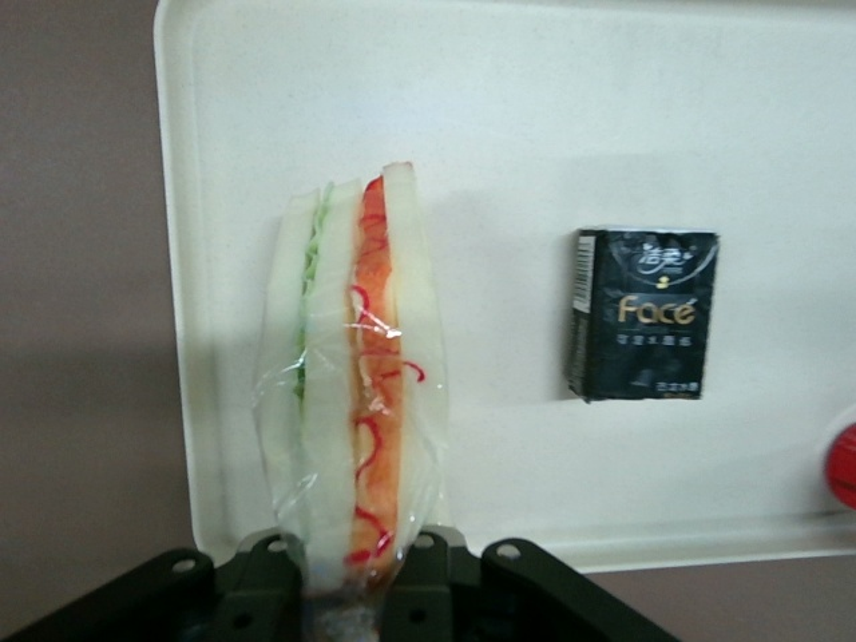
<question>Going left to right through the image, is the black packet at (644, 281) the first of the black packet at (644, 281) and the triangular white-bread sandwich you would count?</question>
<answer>No</answer>
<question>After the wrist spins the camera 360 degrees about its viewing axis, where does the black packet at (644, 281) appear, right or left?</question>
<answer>Right</answer>
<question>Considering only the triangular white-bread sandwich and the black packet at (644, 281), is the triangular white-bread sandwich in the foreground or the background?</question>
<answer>The foreground</answer>
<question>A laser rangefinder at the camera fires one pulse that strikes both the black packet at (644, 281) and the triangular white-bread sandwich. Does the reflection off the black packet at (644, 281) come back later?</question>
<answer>Yes</answer>
